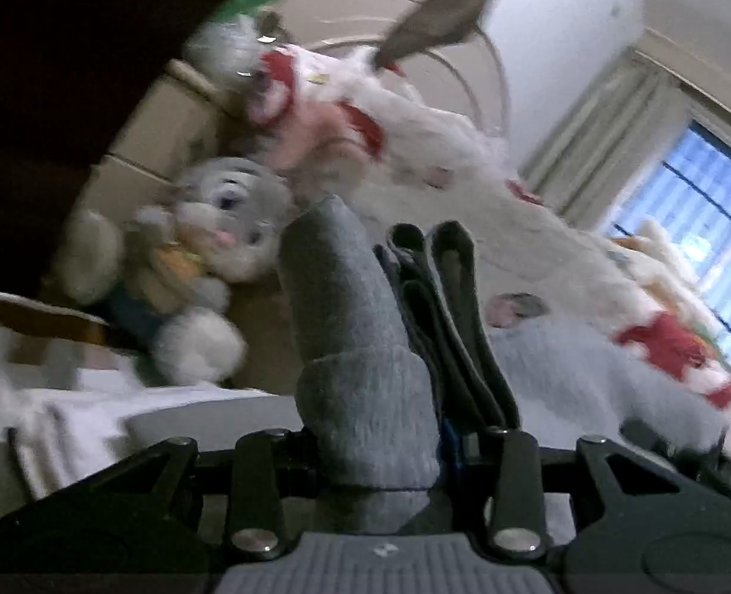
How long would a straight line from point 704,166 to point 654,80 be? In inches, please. ~25.9 in
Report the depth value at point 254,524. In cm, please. 6.4 cm from the camera.
